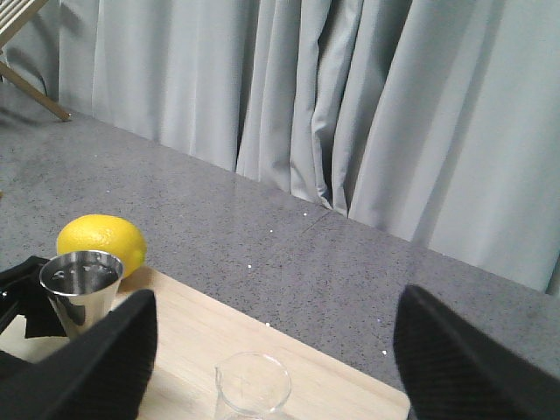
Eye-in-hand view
Question: From where this photo was taken, how far away is the spot at (36, 286)? A rough figure will do.
Answer: about 29 centimeters

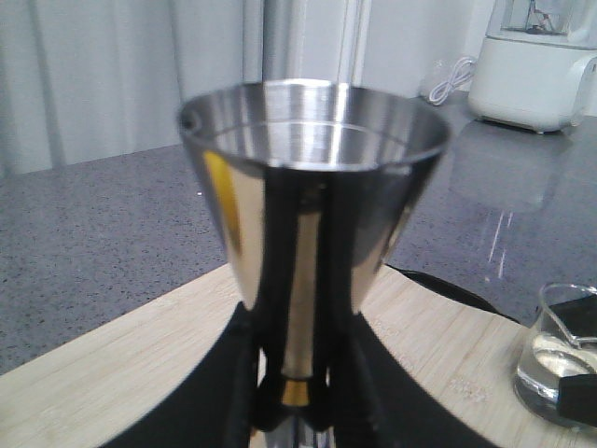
Question: From where this photo was taken, how far away is the steel jigger seen at (312, 205)? A rough figure will do.
Answer: about 7 centimeters

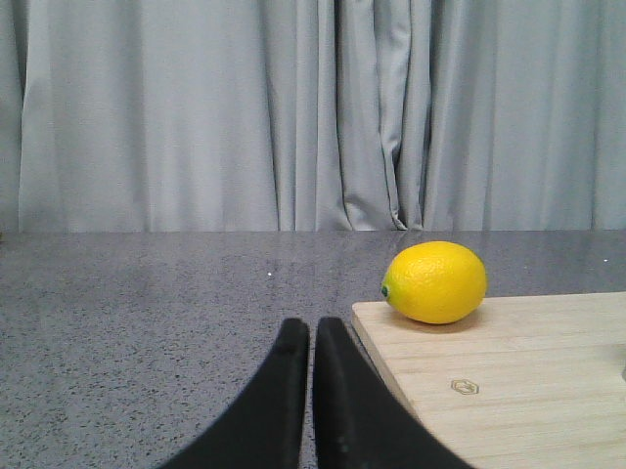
Question: From where this photo was taken, how far away is the lemon seen at (434, 282)? A rough figure will do.
Answer: about 36 centimeters

